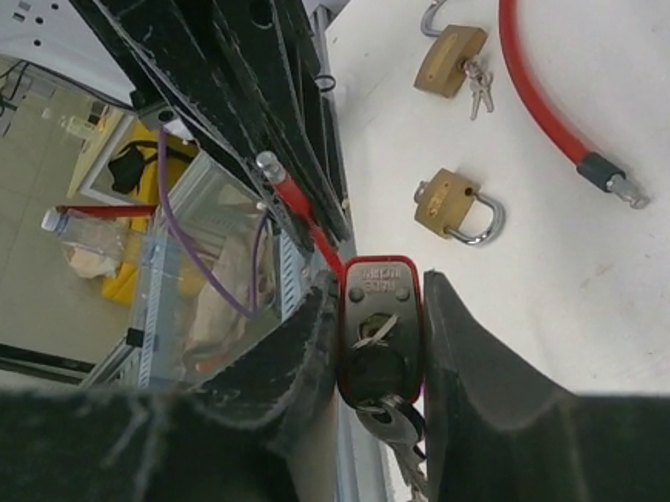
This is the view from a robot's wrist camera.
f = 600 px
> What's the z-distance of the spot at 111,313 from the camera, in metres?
2.798
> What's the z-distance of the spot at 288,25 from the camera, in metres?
0.221
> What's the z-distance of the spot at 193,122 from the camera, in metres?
0.225
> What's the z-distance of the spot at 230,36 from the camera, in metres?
0.187
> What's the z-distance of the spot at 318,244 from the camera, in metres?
0.210
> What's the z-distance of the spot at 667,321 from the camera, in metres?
0.297
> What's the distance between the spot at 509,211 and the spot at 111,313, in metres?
2.648
